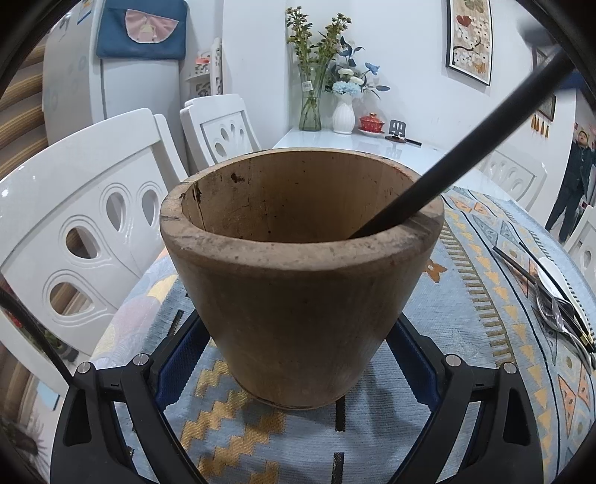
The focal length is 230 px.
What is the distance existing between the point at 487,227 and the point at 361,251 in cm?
41.0

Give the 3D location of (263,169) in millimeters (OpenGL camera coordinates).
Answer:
(-16, 39, -110)

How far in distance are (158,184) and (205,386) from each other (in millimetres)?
300

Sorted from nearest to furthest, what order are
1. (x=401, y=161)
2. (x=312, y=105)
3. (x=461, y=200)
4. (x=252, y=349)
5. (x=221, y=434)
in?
1. (x=252, y=349)
2. (x=221, y=434)
3. (x=461, y=200)
4. (x=401, y=161)
5. (x=312, y=105)

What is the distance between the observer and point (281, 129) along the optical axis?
81.2 cm

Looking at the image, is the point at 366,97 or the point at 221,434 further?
the point at 366,97

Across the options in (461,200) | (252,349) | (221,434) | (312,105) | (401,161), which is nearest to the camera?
(252,349)

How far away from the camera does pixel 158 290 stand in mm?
184

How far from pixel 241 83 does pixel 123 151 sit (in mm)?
706

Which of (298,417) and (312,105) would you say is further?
(312,105)

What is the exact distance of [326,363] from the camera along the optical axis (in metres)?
0.069

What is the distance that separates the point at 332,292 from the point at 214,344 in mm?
141

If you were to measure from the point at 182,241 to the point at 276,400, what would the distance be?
0.097 m

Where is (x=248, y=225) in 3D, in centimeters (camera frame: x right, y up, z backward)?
(-2.5, 1.2, -12.0)

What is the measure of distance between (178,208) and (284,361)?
0.190ft

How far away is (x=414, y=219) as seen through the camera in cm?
5.2

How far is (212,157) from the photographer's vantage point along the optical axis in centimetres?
48.7

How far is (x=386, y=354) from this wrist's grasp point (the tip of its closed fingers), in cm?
8.1

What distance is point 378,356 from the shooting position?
0.478 ft

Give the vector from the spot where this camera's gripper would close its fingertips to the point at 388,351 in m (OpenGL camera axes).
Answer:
(0.070, -0.042, -0.018)

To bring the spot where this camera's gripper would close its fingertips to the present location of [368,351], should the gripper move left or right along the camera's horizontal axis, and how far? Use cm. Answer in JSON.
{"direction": "right", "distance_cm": 2.7}

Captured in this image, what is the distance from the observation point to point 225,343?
73 millimetres

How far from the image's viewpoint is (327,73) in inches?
29.47

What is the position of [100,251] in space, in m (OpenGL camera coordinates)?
(-0.229, -0.004, -0.196)

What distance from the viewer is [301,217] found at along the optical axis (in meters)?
0.128

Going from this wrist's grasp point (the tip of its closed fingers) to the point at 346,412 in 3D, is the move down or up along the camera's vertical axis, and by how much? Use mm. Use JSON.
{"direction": "down", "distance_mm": 69}

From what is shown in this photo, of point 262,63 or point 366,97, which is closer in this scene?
point 262,63
